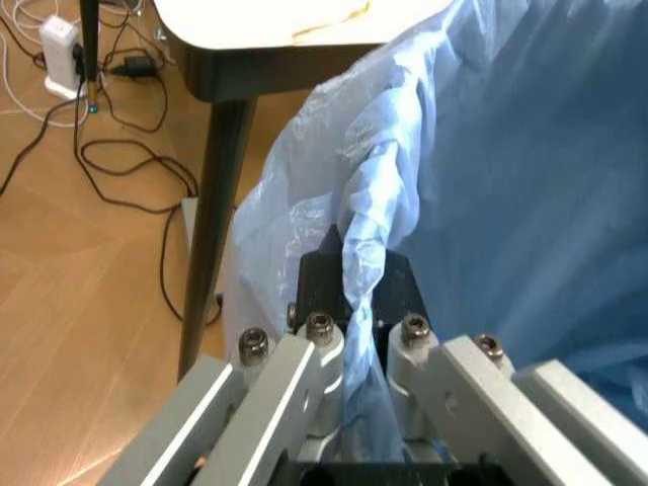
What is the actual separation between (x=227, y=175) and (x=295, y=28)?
0.195 meters

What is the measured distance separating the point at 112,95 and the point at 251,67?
3.521ft

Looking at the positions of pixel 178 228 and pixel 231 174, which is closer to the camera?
pixel 231 174

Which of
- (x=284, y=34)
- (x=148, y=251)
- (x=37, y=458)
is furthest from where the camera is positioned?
(x=148, y=251)

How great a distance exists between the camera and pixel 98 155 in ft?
3.161

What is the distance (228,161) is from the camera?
0.388 m

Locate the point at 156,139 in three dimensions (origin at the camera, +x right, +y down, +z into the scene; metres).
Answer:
(-0.541, -0.260, 1.066)

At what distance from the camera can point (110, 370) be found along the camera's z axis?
76.5 centimetres

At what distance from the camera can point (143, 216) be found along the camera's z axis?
0.943 meters

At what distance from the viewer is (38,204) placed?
84.8 centimetres

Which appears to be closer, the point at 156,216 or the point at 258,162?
the point at 156,216

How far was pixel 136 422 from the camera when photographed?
2.428ft

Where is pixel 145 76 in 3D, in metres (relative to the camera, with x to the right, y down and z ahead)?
(-0.626, -0.448, 1.152)

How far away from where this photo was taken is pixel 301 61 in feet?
0.864

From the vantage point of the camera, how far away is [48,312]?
29.99 inches

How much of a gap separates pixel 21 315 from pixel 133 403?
0.290 m

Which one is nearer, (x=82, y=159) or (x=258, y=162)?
(x=82, y=159)

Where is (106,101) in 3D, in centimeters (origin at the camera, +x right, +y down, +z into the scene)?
(-69.4, -34.7, 104.9)

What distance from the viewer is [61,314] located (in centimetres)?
77.0

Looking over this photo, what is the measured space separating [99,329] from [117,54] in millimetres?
763

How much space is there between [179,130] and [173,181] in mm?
172

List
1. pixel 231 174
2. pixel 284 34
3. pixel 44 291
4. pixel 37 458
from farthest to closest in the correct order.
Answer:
pixel 44 291 > pixel 37 458 > pixel 231 174 > pixel 284 34

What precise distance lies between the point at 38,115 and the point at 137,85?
11.34 inches
